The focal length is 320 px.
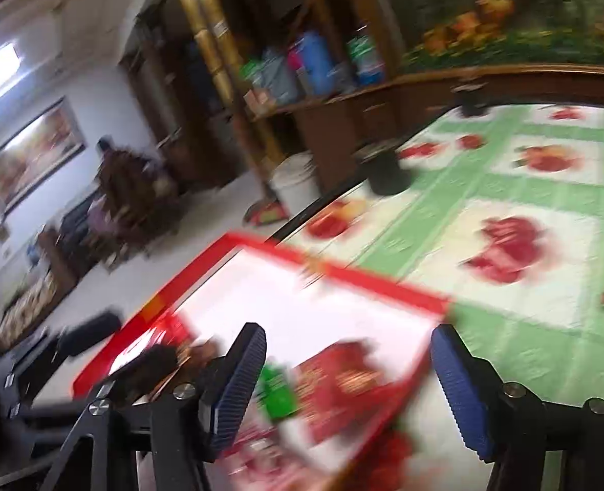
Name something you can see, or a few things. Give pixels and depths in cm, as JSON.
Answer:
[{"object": "red packet", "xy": [338, 380], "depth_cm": 15.9}]

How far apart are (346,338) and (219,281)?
173 millimetres

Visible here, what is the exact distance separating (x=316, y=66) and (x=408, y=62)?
0.48 m

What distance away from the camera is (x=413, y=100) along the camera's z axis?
126.1cm

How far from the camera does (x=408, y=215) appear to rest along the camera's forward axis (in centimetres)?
31.6

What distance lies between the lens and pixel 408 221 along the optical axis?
0.31 meters

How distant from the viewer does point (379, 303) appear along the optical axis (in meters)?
0.23

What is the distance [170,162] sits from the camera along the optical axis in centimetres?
418.9

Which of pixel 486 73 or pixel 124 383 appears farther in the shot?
pixel 486 73

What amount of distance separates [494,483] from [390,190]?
0.35 metres

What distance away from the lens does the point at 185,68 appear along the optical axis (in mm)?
3255

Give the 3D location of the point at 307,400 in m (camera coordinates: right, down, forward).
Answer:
(0.001, 0.087, 0.163)

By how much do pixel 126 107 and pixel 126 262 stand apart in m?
2.61

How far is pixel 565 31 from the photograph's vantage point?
632mm

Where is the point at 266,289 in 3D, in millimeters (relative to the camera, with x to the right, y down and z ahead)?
(-34, 41, 293)

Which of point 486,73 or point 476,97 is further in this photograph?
point 486,73

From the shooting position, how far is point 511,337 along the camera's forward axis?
0.521 ft

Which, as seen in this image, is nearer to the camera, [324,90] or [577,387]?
[577,387]
